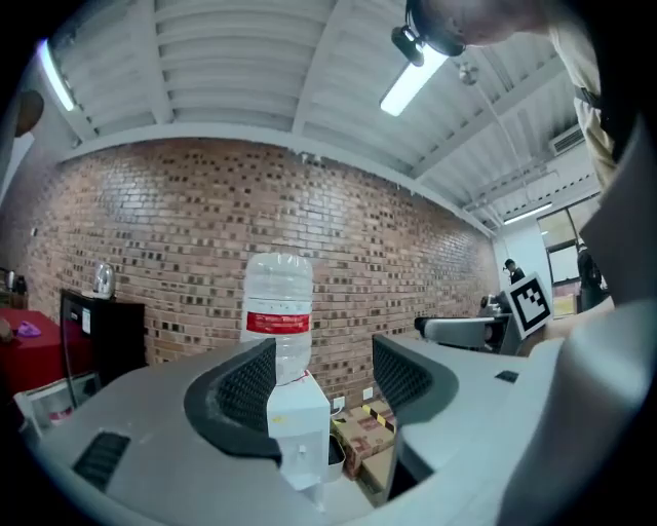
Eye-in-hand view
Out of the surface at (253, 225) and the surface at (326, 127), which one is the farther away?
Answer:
The surface at (326, 127)
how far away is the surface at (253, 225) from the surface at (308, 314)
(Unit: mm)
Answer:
754 mm
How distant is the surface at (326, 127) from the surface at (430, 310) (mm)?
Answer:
2249 mm
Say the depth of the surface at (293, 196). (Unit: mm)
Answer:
1099 mm
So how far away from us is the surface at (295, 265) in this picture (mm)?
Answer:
479 mm
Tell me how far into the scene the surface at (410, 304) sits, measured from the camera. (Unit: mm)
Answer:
1311 mm
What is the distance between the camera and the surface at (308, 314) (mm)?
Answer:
482 mm
